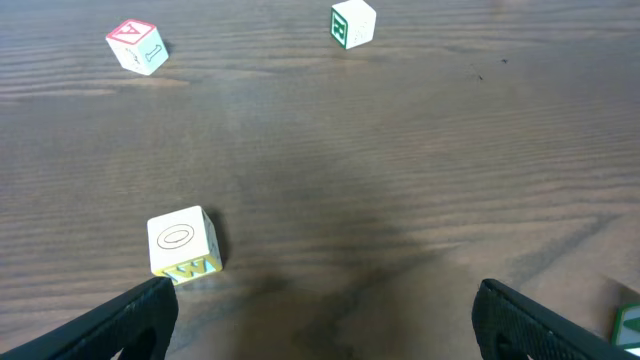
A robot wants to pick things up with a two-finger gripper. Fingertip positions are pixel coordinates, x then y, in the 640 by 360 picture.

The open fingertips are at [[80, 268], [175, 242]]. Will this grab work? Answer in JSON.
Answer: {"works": false, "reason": "finger_hits_object"}

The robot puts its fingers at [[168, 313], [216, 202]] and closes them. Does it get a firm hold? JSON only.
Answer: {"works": true}

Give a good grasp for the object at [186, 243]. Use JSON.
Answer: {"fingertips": [[145, 265], [236, 238]]}

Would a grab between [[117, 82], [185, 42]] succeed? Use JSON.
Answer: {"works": true}

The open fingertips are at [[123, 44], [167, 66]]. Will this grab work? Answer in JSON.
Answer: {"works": true}

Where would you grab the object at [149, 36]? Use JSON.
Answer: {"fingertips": [[126, 81], [173, 37]]}

